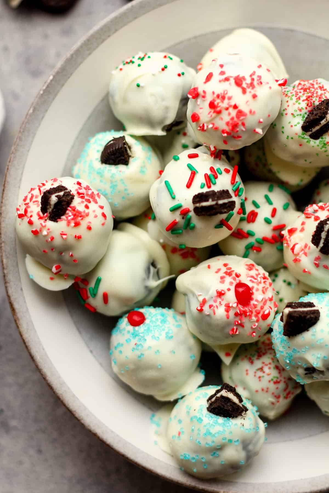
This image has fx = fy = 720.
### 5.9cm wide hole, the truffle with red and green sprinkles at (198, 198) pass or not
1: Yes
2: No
1

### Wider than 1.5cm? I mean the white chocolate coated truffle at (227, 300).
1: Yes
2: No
1

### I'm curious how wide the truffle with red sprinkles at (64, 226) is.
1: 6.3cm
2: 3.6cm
2

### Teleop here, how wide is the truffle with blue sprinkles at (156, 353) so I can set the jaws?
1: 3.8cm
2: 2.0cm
1

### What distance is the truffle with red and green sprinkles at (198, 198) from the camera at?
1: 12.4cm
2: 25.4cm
2

